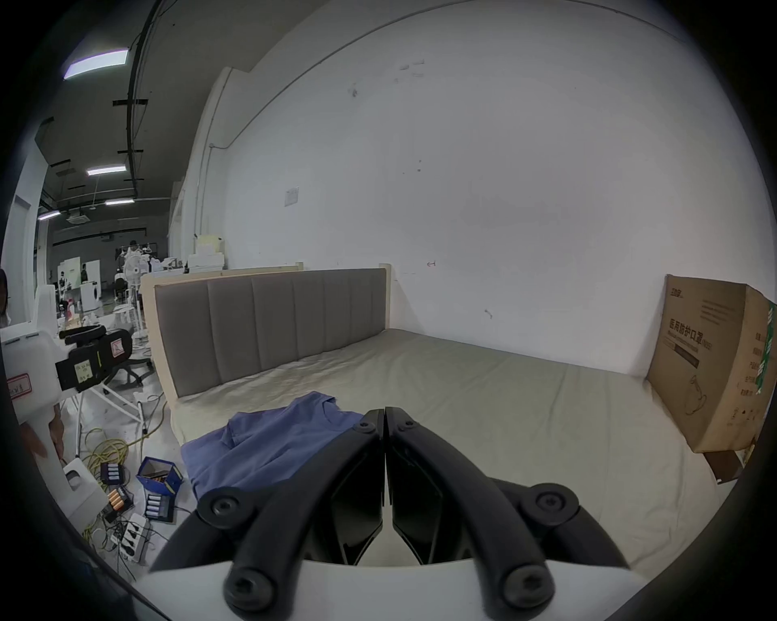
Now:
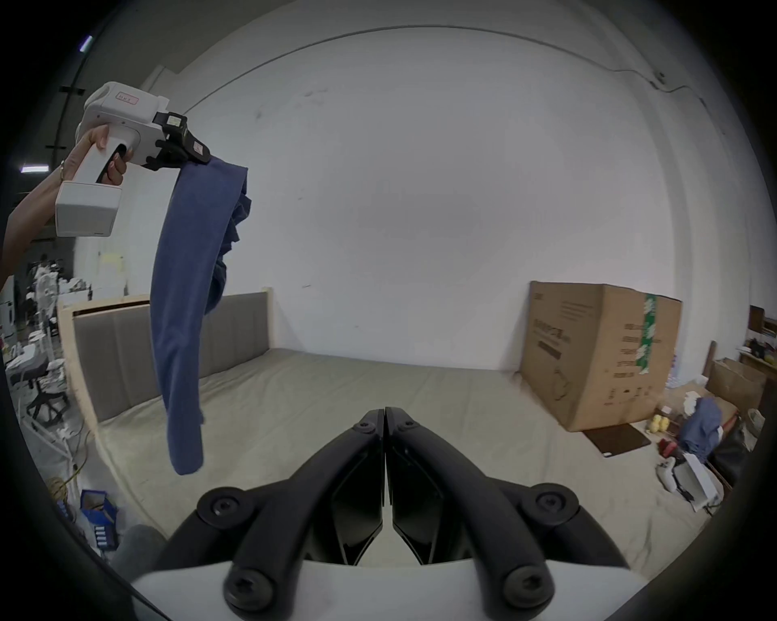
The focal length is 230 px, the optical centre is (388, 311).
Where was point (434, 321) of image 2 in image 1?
[573, 311]
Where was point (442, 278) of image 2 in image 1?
[583, 262]
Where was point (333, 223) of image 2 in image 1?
[461, 195]
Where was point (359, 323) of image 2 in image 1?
[490, 307]
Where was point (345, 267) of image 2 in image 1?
[477, 244]
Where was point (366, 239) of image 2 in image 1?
[500, 213]
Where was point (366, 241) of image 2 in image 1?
[500, 216]
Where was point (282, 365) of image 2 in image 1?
[402, 348]
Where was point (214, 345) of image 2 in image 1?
[328, 321]
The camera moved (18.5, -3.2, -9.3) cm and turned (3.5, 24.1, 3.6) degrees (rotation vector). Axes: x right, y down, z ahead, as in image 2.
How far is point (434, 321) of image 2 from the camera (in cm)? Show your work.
Match in image 1: (573, 311)
Lens distortion: too large to triangulate
Depth by eye ~ 118.7 cm
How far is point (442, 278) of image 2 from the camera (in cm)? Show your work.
Match in image 1: (583, 262)
Lens distortion: too large to triangulate
Depth by eye ~ 115.6 cm
